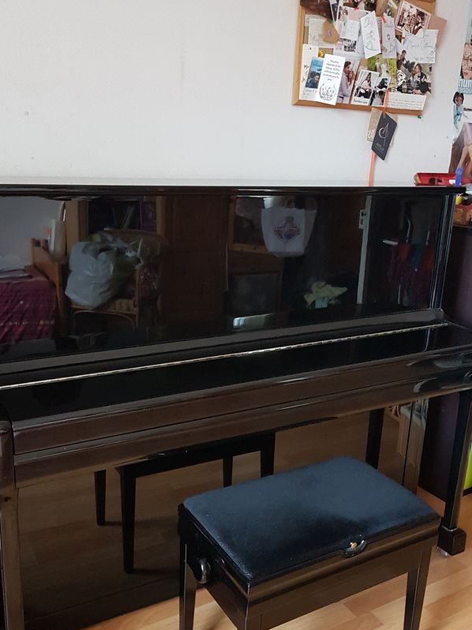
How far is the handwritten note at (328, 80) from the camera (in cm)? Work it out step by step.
Opposite edges: (335, 55), (325, 104)
Physical size ~ 16.9 cm
Size in the image = sqrt((335 - 325)**2 + (104 - 55)**2) = 50 px
Focal length ~ 590 px
Depth = focal length * physical size / size in the image = 590 * 16.9 / 50 = 199.4 cm
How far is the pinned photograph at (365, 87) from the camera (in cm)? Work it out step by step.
Opposite edges: (370, 70), (359, 105)
Physical size ~ 13.1 cm
Size in the image = sqrt((370 - 359)**2 + (105 - 70)**2) = 37 px
Depth = focal length * physical size / size in the image = 590 * 13.1 / 37 = 208.9 cm
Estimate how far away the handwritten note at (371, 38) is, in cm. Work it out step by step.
Opposite edges: (367, 13), (373, 57)
Physical size ~ 15.7 cm
Size in the image = sqrt((373 - 367)**2 + (57 - 13)**2) = 44 px
Depth = focal length * physical size / size in the image = 590 * 15.7 / 44 = 210.5 cm
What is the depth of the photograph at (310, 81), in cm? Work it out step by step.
Opposite edges: (316, 56), (306, 100)
Physical size ~ 14.9 cm
Size in the image = sqrt((316 - 306)**2 + (100 - 56)**2) = 45 px
Depth = focal length * physical size / size in the image = 590 * 14.9 / 45 = 195.4 cm
